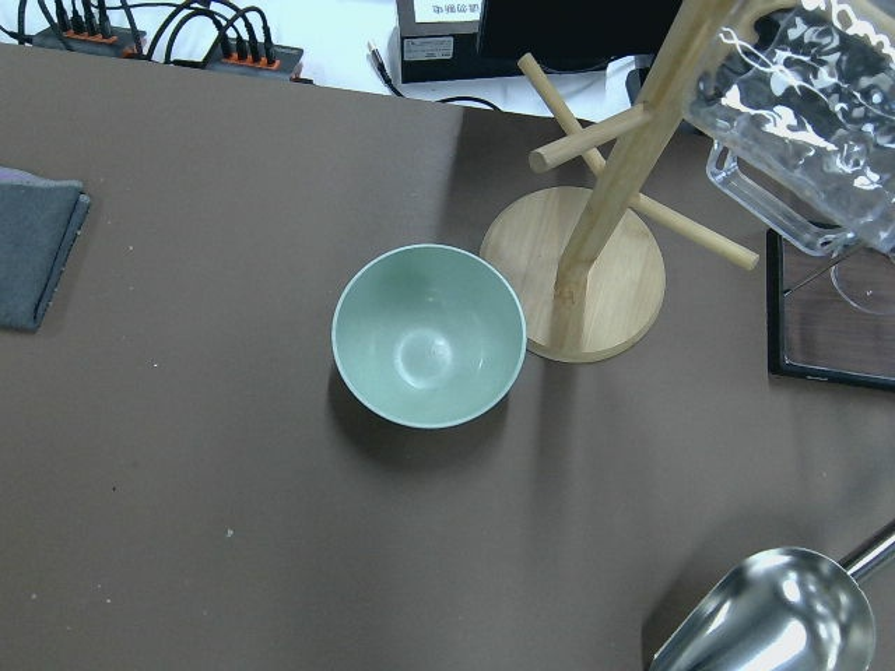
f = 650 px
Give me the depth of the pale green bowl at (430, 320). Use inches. Approximately 19.6 inches.
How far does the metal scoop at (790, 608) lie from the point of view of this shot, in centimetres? Approximately 43.5 centimetres.
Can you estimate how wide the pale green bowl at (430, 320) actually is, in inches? Approximately 5.3 inches.
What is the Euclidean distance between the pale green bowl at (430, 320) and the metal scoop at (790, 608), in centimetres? Approximately 31.9 centimetres.
